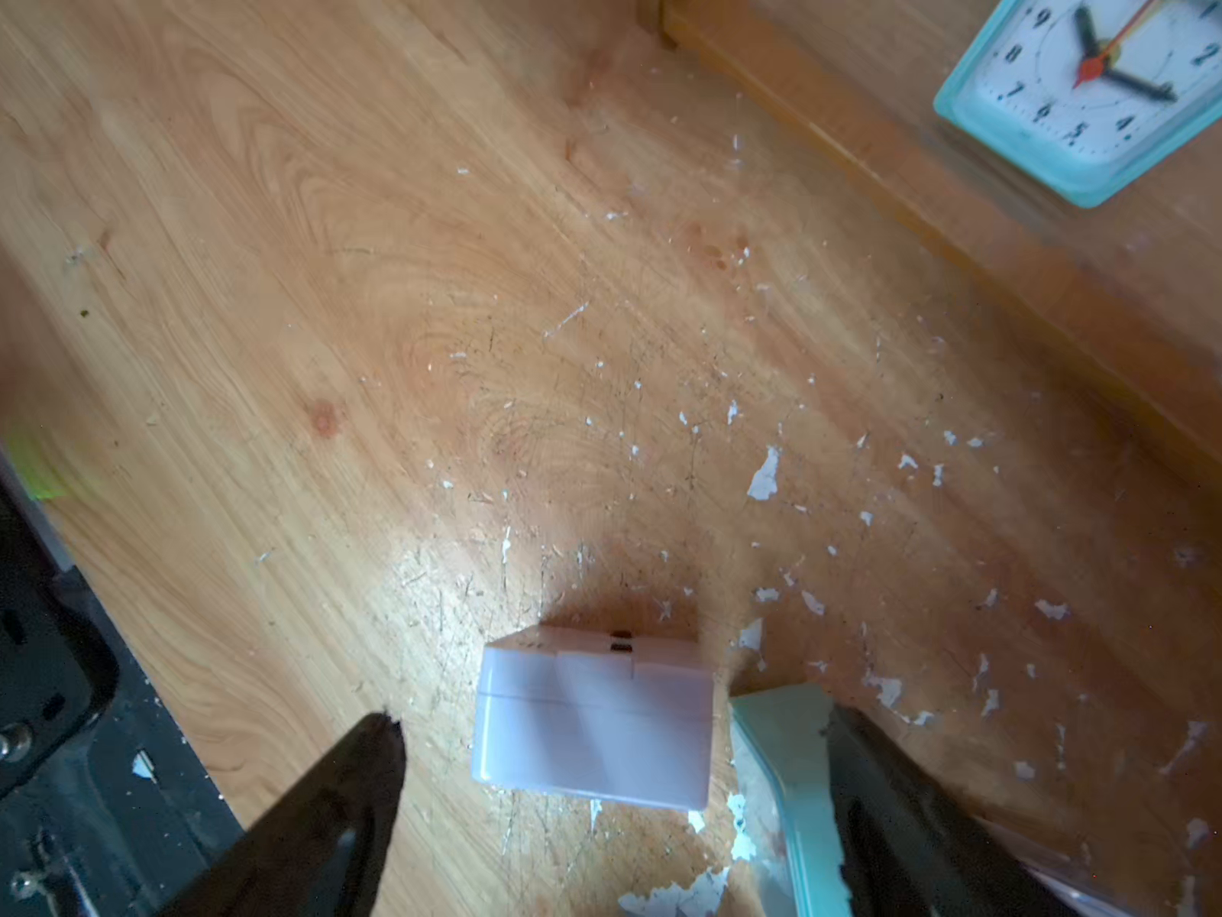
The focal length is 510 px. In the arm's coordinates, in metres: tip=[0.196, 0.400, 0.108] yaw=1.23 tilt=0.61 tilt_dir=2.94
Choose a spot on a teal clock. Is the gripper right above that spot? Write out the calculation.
Teal clock: pixel (1081, 84)
Going straight down, the gripper lands at: (626, 685)
Gap right in the picture ≈ 0.123 m
Gap up in the picture ≈ 0.149 m
Picture right, in the arm's axes = (cos(yaw), sin(yaw)) = (cos(1.23), sin(1.23)) = (0.334, 0.942)
Picture up, in the arm's axes = (-sin(yaw), cos(yaw)) = (-0.942, 0.334)
Move = gap right × picture right + gap up × picture up = 0.123 × (0.334, 0.942) + 0.149 × (-0.942, 0.334) = (-0.099, 0.166) m
Target = tip + move = (0.196, 0.400) + (-0.099, 0.166) = (0.097, 0.566) m
Length of the move = √((-0.099)² + 0.166²) = 0.193 m
Lined up (within 0.02 m)? 0.193 ≥ 0.02, so no
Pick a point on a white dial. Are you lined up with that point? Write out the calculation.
White dial: pixel (1194, 43)
Going straight down, the gripper lands at: (626, 685)
Gap right in the picture ≈ 0.133 m
Gap up in the picture ≈ 0.142 m
Picture right, in the arm's axes = (cos(yaw), sin(yaw)) = (cos(1.23), sin(1.23)) = (0.334, 0.942)
Picture up, in the arm's axes = (-sin(yaw), cos(yaw)) = (-0.942, 0.334)
Move = gap right × picture right + gap up × picture up = 0.133 × (0.334, 0.942) + 0.142 × (-0.942, 0.334) = (-0.089, 0.173) m
Target = tip + move = (0.196, 0.400) + (-0.089, 0.173) = (0.107, 0.573) m
Length of the move = √((-0.089)² + 0.173²) = 0.195 m
Lined up (within 0.02 m)? 0.195 ≥ 0.02, so no
